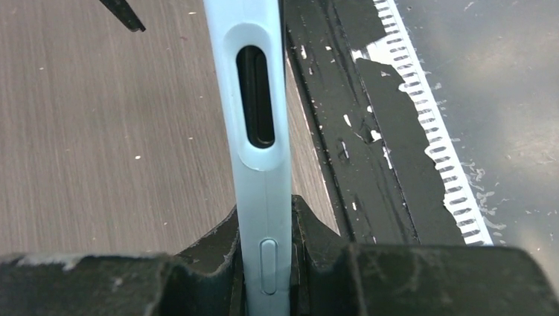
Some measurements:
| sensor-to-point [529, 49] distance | 349 mm |
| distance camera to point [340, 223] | 326 mm |
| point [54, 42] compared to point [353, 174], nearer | point [353, 174] |
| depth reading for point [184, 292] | 39 mm |
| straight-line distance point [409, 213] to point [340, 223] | 69 mm |
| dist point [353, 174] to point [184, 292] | 309 mm |
